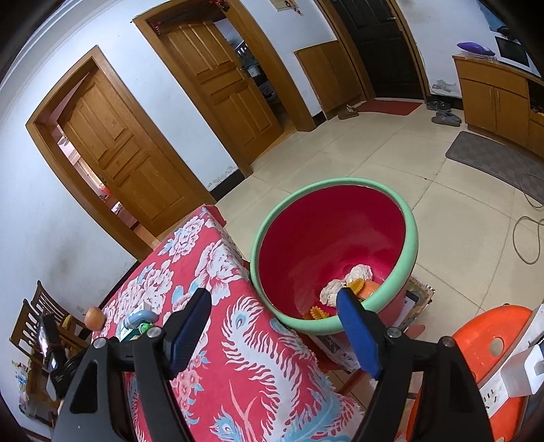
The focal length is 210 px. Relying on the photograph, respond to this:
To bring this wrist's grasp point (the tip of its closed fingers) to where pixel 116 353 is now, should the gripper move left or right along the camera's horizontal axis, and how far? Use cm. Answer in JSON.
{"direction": "left", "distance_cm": 6.6}

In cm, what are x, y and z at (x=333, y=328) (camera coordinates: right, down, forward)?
(6.2, 9.4, 19.1)

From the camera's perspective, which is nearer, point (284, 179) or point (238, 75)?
point (284, 179)

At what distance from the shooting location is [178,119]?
1411 mm

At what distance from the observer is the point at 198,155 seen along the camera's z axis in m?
1.639

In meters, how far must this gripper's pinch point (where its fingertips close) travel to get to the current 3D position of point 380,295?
0.114

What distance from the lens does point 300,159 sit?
1.672 m

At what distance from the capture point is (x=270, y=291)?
0.310 metres

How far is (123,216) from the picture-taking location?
7.868ft

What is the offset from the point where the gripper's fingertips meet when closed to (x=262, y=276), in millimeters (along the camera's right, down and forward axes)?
(-17, 26, 190)

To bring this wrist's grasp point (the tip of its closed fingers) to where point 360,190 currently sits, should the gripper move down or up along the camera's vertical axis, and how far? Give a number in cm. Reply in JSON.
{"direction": "up", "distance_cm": 11.0}

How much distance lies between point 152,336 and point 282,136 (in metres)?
2.572

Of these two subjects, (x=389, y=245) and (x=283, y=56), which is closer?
(x=389, y=245)

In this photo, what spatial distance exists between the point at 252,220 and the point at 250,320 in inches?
47.41

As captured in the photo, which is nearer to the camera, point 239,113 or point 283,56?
point 283,56

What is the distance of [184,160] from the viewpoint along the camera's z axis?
1602 millimetres

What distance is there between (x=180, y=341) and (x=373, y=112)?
2.396 m

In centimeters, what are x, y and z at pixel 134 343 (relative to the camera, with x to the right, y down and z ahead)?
(-5.5, 4.3, 6.2)

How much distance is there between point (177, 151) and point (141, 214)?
903 mm

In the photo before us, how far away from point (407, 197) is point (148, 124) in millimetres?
1893

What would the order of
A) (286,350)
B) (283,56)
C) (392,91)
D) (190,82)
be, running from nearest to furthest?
(286,350) → (190,82) → (283,56) → (392,91)

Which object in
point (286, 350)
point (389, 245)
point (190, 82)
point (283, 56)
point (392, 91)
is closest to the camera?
point (286, 350)

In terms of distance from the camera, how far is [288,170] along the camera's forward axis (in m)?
1.644

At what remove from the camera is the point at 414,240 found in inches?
7.30

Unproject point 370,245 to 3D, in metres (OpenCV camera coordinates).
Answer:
(0.201, 0.020, 0.397)

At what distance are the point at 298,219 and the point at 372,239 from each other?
15.2 cm

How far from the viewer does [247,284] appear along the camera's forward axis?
0.263 meters
